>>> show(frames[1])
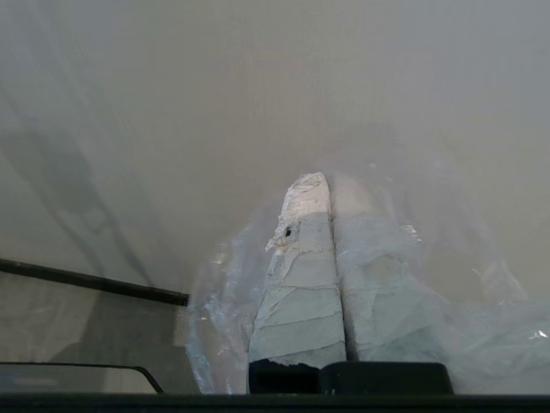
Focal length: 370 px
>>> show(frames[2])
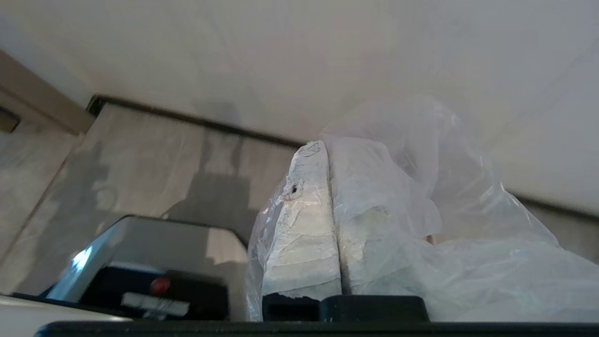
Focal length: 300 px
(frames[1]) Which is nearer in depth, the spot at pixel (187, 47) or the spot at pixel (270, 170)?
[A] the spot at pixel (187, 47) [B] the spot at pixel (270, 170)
A

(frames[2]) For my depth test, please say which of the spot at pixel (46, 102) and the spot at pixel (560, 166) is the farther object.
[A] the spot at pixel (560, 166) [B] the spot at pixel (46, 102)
B

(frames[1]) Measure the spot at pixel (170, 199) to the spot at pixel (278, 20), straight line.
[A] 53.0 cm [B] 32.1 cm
B

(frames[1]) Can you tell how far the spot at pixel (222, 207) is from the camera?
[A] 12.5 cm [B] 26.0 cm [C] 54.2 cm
C

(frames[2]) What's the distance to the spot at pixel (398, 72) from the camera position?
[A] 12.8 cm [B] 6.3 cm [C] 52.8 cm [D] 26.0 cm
C

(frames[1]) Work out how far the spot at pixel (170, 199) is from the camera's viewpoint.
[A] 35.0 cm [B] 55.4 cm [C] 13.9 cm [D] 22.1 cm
B

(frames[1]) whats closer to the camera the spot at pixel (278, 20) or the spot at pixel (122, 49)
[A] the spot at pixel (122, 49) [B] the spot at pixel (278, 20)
B

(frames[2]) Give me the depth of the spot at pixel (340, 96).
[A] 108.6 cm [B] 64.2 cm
B

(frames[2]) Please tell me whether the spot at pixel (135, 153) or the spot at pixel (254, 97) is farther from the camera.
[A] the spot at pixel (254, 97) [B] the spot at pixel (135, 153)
B

